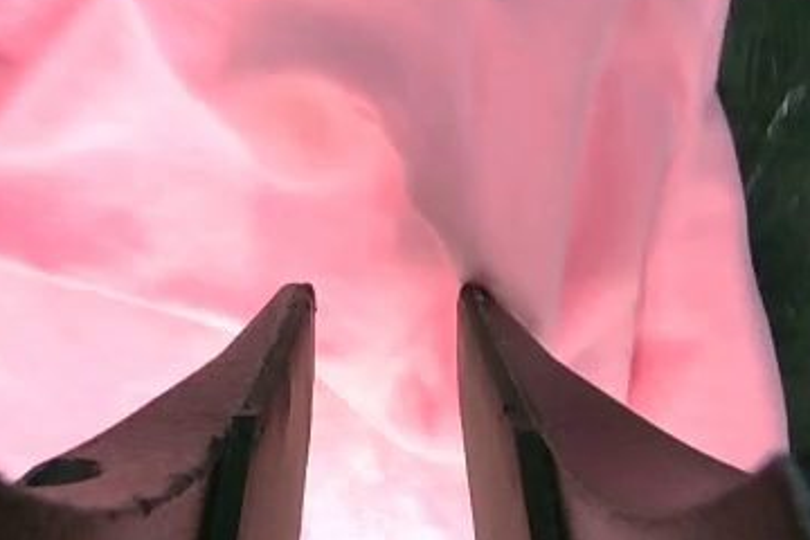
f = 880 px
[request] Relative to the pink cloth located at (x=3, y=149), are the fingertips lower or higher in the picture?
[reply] lower
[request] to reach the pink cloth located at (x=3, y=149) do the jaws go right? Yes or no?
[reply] no
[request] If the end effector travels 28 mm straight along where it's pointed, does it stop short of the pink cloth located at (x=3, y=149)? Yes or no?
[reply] yes
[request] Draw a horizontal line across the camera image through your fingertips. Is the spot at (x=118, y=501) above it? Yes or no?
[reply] no
